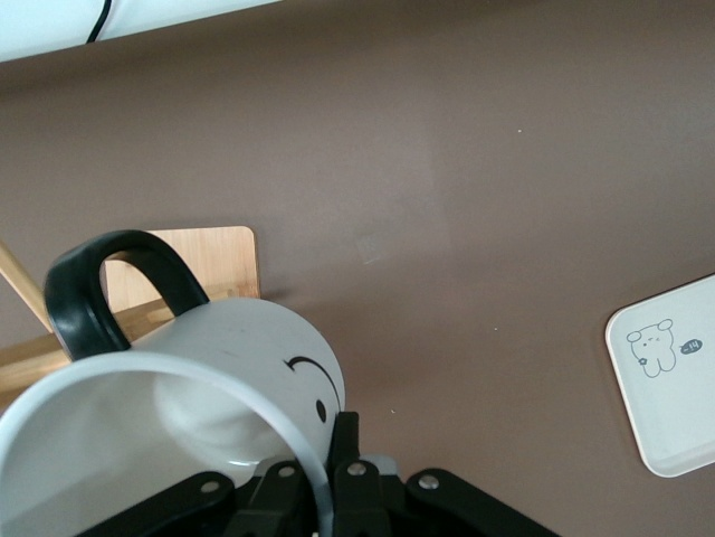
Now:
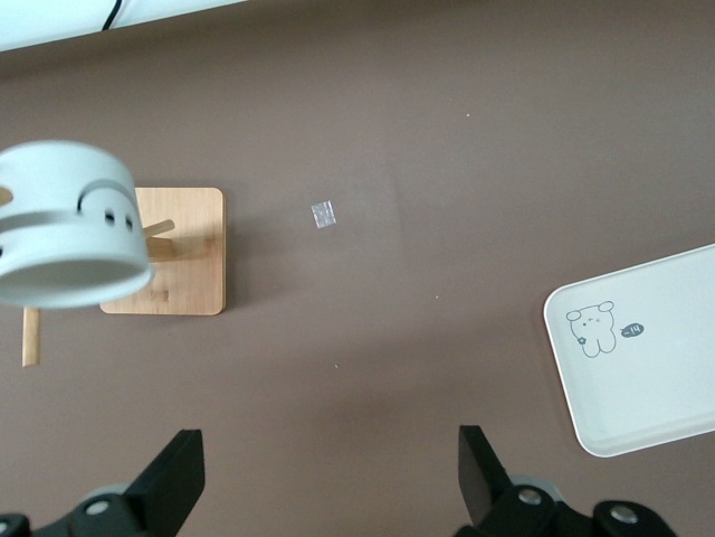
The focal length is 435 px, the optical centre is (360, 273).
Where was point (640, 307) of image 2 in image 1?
[698, 322]
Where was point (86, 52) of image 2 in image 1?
[70, 69]
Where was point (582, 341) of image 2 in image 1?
[643, 362]
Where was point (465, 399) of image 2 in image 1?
[529, 432]
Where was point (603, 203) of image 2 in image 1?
[659, 218]
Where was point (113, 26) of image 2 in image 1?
[100, 37]
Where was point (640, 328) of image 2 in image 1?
[699, 343]
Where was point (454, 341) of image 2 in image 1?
[515, 374]
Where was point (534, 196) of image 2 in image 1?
[590, 215]
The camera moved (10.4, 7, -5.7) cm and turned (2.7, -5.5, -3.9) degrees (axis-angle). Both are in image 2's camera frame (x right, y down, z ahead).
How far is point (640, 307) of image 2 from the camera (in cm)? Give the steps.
Match in image 1: (698, 322)
Lens distortion: small
Corrected for the turn = (698, 322) rotated by (-2.7, 5.5, 3.9) degrees = (768, 375)
Parallax in x = 768 - 640 = 128 px
Pixels from centre = 768 - 360 = 408 px
Depth = (focal length · move right - pixels from centre · move ahead) / parallax = (435 · 10.4 - 408 · (-5.7)) / 128 = (4524 - (-2325.6)) / 128 = 6849.6 / 128 = 53.5 cm
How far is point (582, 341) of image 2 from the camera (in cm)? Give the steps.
Match in image 1: (643, 362)
Lens distortion: small
Corrected for the turn = (643, 362) rotated by (-2.7, 5.5, 3.9) degrees = (702, 413)
Parallax in x = 702 - 582 = 120 px
Pixels from centre = 702 - 360 = 342 px
Depth = (focal length · move right - pixels from centre · move ahead) / parallax = (435 · 10.4 - 342 · (-5.7)) / 120 = (4524 - (-1949.4)) / 120 = 6473.4 / 120 = 53.9 cm
